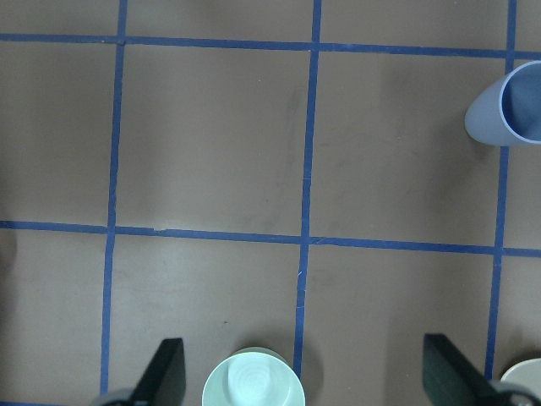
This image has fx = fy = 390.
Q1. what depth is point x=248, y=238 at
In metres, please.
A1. 0.479 m

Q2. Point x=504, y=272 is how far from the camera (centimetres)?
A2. 46.9 cm

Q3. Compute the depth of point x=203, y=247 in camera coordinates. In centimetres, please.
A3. 48.2 cm

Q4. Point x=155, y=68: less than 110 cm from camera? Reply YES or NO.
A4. YES

